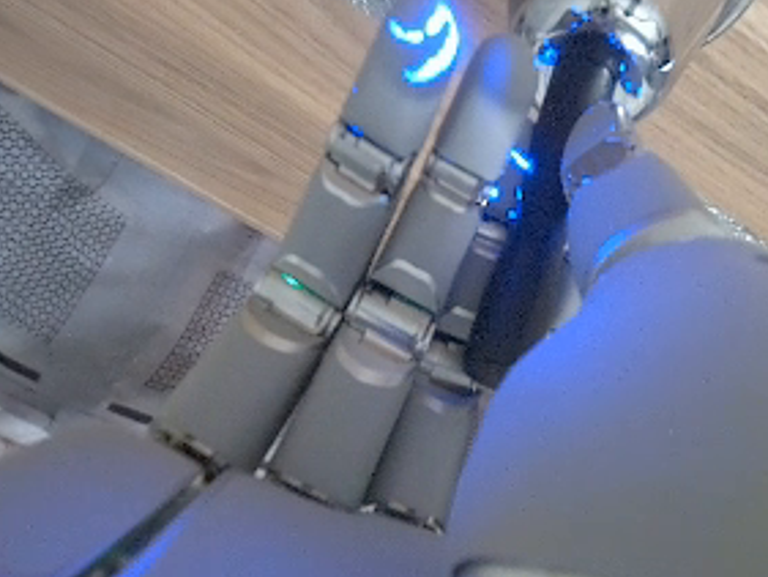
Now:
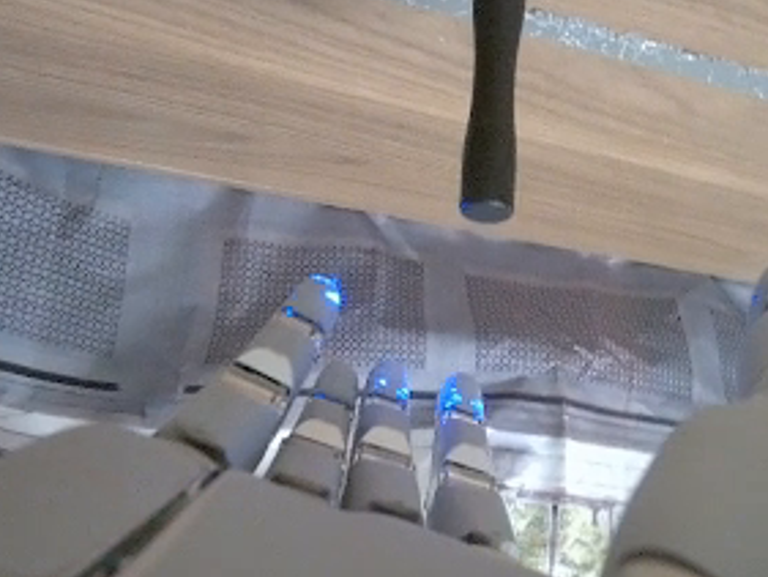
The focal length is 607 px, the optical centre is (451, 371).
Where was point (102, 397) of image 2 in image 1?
[20, 384]
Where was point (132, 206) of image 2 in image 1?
[136, 205]
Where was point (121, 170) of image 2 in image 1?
[139, 167]
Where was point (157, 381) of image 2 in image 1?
[83, 387]
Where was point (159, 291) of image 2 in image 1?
[129, 296]
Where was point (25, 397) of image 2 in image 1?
out of view
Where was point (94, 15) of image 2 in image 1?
out of view
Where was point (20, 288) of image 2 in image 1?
out of view
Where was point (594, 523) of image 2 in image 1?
out of view
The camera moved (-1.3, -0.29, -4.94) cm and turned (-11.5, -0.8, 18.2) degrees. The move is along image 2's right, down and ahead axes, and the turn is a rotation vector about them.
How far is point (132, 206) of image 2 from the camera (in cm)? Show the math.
Same point in image 1: (136, 205)
Lens distortion: small, but non-square pixels can throw off triangulation
Depth: about 47.8 cm
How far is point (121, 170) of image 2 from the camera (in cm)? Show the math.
Same point in image 1: (139, 167)
Lens distortion: small, but non-square pixels can throw off triangulation
Depth: about 47.3 cm
